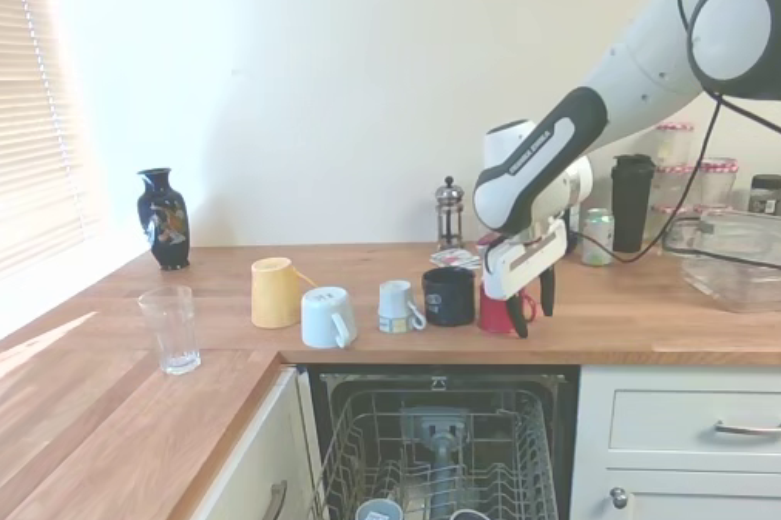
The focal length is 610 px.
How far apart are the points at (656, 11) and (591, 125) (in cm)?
12.2
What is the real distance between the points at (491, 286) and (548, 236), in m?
0.150
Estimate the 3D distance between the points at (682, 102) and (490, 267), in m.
0.368
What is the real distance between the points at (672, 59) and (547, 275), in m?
0.485
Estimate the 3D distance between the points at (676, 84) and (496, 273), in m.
0.387
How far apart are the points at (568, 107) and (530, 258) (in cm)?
34.0
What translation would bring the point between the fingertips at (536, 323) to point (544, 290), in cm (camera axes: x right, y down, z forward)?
1.4, -5.7, 0.2
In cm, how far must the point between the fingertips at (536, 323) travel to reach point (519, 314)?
7.2
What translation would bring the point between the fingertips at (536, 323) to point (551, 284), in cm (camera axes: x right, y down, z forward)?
2.5, -6.7, -0.7
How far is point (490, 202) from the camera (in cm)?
82.3
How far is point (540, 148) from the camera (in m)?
0.735
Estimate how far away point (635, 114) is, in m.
0.662
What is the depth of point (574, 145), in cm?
69.8
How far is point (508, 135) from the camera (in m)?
0.892
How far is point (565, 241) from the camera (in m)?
1.057
